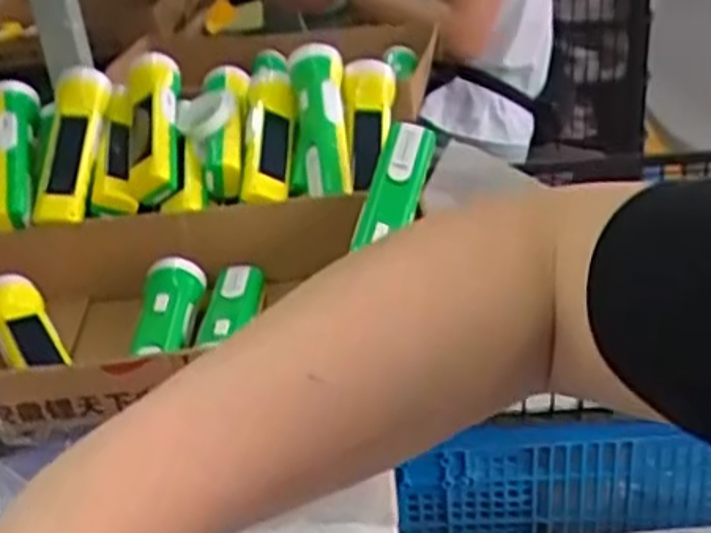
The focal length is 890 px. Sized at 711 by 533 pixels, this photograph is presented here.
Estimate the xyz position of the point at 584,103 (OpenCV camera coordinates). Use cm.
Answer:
(49.6, -35.5, 196.1)

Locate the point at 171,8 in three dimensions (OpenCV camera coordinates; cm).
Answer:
(-31.9, -44.6, 153.6)

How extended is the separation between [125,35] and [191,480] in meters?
1.371

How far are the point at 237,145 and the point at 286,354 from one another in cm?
57.0

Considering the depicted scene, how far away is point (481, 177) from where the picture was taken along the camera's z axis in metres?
1.177

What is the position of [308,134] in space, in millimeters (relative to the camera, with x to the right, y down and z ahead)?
(-44, -121, 820)

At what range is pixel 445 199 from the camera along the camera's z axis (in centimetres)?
122.0

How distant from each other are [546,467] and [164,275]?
473 mm

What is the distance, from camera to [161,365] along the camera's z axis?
599 millimetres

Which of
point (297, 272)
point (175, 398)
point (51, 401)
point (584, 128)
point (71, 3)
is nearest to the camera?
point (175, 398)

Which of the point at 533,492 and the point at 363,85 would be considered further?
the point at 533,492

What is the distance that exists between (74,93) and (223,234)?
207 mm

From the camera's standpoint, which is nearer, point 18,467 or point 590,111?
point 18,467

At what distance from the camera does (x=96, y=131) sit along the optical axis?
2.732 feet

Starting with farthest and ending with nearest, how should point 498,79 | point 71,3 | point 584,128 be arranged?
point 584,128 → point 498,79 → point 71,3

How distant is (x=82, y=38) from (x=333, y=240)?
14.59 inches

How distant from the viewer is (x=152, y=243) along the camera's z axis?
79.1 centimetres

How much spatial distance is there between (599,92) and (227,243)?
135.4cm

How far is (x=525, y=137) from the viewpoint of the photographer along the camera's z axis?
1.474m

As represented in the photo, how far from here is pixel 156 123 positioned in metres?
0.818

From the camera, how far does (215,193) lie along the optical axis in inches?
32.17

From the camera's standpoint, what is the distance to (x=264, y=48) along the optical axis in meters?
1.200

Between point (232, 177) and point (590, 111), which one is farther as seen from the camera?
point (590, 111)
